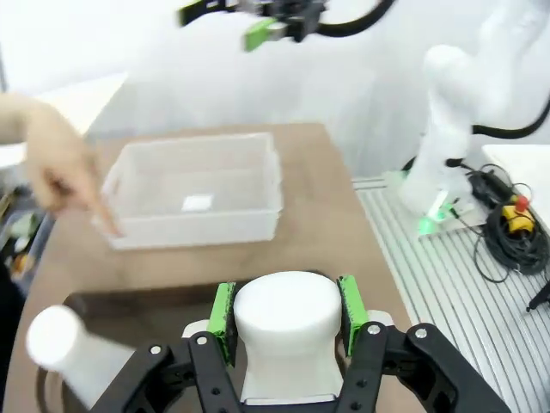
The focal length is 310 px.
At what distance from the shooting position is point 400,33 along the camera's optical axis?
3.925 ft

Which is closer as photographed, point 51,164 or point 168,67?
point 51,164

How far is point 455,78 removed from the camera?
548 mm

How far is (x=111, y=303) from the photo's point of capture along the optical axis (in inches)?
14.99

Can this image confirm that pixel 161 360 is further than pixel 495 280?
No

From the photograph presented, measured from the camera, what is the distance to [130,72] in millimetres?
1176

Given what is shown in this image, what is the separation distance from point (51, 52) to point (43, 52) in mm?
49

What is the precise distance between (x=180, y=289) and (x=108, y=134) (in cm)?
128.5

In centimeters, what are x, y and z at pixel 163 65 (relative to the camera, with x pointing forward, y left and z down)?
(119.1, 48.0, -62.3)

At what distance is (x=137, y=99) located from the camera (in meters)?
1.275

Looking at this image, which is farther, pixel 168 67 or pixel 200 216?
pixel 168 67

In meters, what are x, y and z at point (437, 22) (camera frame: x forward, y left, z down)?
(1.139, -0.765, -0.880)

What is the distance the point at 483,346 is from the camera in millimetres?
486

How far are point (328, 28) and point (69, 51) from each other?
125.8cm

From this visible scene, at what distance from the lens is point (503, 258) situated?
2.084 feet

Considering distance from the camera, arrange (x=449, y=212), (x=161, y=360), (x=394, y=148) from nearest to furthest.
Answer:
(x=161, y=360) → (x=449, y=212) → (x=394, y=148)

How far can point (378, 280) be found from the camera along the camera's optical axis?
17.33 inches

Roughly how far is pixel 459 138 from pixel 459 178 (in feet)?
0.405

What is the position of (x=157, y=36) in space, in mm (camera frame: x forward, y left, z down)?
(1093, 486, -719)

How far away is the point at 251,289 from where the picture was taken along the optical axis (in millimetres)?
135

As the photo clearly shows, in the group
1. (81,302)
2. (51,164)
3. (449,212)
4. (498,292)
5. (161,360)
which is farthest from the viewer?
(449,212)

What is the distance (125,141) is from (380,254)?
635 mm

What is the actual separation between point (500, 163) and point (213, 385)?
1222 millimetres
